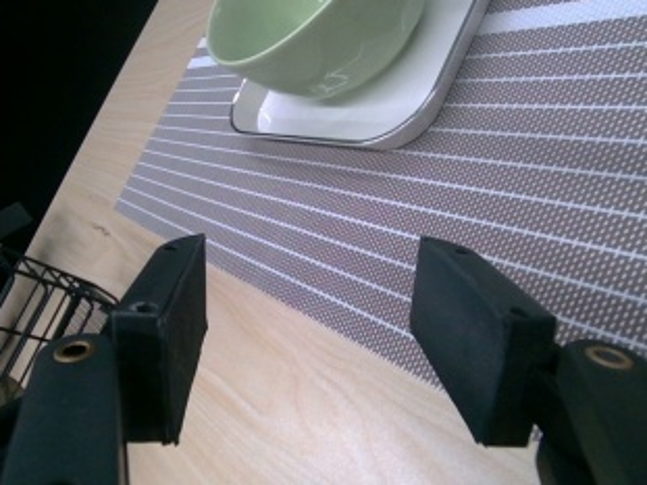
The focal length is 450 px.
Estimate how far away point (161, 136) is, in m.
0.410
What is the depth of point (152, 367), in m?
0.073
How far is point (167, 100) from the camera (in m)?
0.435
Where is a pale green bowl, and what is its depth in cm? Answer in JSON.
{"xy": [306, 40], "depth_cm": 19.0}
